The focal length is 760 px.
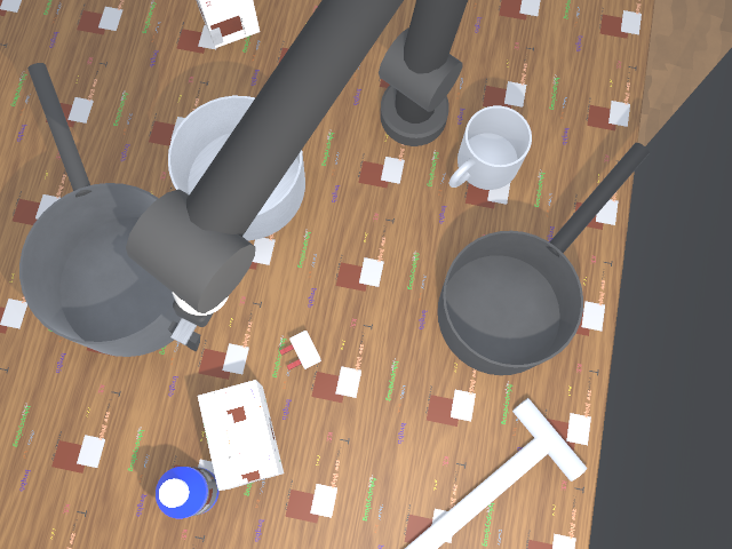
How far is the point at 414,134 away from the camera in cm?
104.2

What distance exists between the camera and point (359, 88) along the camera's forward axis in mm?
1097

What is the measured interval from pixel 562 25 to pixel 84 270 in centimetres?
76.6

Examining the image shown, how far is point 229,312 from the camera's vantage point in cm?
101.2

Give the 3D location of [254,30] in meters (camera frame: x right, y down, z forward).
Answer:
(-0.162, -0.355, 1.109)

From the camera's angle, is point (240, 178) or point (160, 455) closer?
point (240, 178)

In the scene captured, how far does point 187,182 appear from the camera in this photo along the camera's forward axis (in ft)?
3.436

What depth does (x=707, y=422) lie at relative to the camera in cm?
106.9

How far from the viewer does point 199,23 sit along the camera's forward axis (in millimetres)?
1122

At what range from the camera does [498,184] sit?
104.3cm

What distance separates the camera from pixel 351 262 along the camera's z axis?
3.383ft

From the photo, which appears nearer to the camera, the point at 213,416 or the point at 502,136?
the point at 213,416

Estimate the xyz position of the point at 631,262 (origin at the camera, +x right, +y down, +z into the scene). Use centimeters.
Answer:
(54.5, -2.5, 156.5)

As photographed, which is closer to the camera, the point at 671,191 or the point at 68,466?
the point at 68,466

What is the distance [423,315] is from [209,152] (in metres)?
0.374

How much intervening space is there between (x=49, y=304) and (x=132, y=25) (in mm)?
436

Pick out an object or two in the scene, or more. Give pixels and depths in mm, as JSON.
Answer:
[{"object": "bottle", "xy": [187, 492], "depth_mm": 836}, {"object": "plug", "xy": [302, 351], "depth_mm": 977}, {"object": "box", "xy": [240, 435], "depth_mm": 901}, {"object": "hammer", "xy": [506, 476], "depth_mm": 937}]

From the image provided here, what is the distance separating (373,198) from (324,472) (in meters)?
0.373
